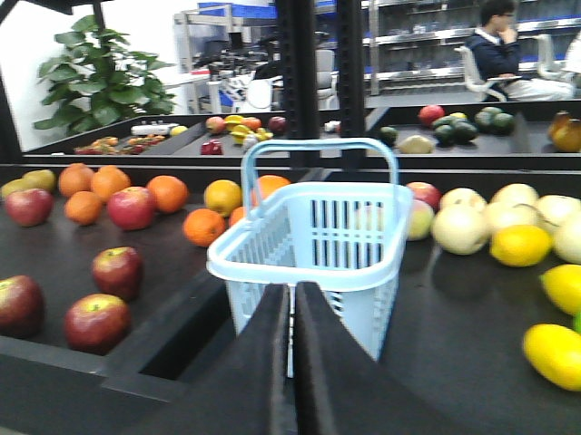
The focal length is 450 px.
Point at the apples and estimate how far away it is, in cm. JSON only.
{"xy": [116, 270], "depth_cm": 66.1}
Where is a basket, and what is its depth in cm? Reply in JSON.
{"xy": [309, 236], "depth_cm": 69.0}
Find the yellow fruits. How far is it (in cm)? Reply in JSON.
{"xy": [517, 244], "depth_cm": 66.4}
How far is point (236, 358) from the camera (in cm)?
8.0
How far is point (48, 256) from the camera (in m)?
0.90
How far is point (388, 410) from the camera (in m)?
0.06
